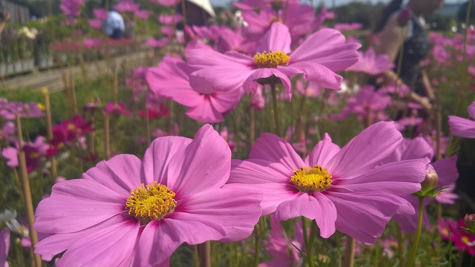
The pollen on stamen seen at (151, 202) or the flower stem seen at (276, 110): which one is nearer the camera?

pollen on stamen

ok so the point at (279, 162) and the pink petal seen at (387, 178), which one is further away from the camera in this shot

point at (279, 162)

Depth of the large pink flower seen at (146, 206) from the viewer? Answer in inches. Just the number.

6.7

How far does the point at (156, 201) lie from the point of view of this shot? Answer in inches. Just the number.

6.7

How much distance separates the camera from the point at (271, 178)? Answer in inches. Just the number.

7.3

Give me the direct distance from the pollen on stamen seen at (151, 202) to the large pink flower seen at (146, 206). Answer in inches. Just the number.

0.1

Let me know whether the point at (223, 150) is farther from the camera than 3 inches.

Yes

